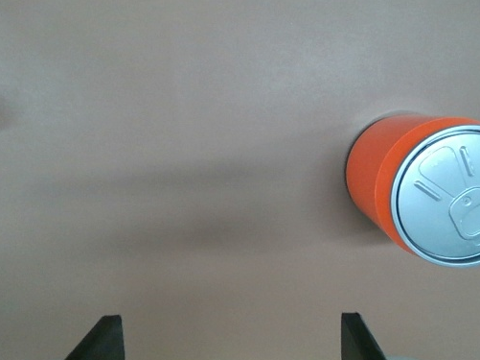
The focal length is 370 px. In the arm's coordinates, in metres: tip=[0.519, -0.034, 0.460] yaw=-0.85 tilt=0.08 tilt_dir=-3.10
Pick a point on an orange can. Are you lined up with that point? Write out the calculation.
Orange can: pixel (447, 184)
Going straight down, the gripper lands at: (262, 169)
Gap right in the picture ~ 0.213 m
Gap up in the picture ~ 0.010 m (as if seen from straight overhead; perspective puts the point's pixel below the landing spot)
Picture right, in the arm's axes = (cos(yaw), sin(yaw)) = (cos(-0.85), sin(-0.85)) = (0.660, -0.751)
Picture up, in the arm's axes = (-sin(yaw), cos(yaw)) = (0.751, 0.660)
Move = gap right * picture right + gap up * picture up = 0.213 * (0.660, -0.751) + 0.010 * (0.751, 0.660) = (0.148, -0.153) m
Target = tip + move = (0.519, -0.034) + (0.148, -0.153) = (0.667, -0.187) m
Length of the move = sqrt(0.148**2 + (-0.153)**2) = 0.213 m
Lined up (within 0.02 m)? 0.213 >= 0.02, so no
